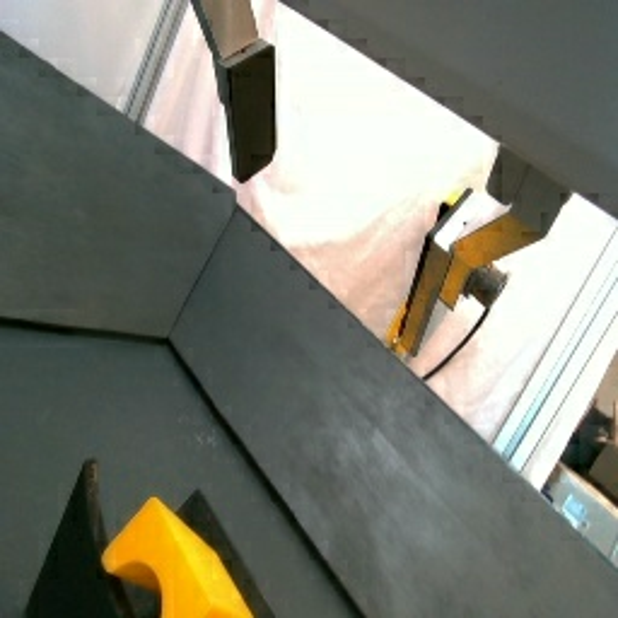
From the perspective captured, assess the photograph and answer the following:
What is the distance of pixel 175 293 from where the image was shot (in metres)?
0.502

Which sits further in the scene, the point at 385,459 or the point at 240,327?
the point at 240,327

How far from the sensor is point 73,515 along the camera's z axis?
18.5 centimetres

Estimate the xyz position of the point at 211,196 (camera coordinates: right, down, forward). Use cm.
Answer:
(-13.9, -13.3, 58.2)

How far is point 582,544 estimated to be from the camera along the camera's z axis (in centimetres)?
36.8

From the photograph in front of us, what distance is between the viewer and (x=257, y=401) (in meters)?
0.440

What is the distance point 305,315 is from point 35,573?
13.98 inches

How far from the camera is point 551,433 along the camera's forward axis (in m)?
0.454

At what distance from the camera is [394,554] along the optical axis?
35.9 centimetres

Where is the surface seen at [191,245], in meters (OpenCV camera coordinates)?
(-0.156, -0.071, 0.538)

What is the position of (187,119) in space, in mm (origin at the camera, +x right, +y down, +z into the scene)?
(-266, -334, 871)

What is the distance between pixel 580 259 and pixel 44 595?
0.598 meters

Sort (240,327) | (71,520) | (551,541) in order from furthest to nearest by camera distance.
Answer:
(240,327) → (551,541) → (71,520)

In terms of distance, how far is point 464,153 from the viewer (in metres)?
0.543

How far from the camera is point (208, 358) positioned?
0.472 m

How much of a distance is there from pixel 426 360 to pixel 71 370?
1.499ft

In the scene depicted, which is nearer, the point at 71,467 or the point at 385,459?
the point at 71,467

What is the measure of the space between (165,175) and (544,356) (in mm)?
531

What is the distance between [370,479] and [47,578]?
0.955ft

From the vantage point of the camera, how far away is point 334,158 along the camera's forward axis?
646 mm

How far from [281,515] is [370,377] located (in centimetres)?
16.3

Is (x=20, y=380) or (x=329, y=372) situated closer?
(x=20, y=380)

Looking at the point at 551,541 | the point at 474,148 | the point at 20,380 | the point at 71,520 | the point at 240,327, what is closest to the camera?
the point at 71,520
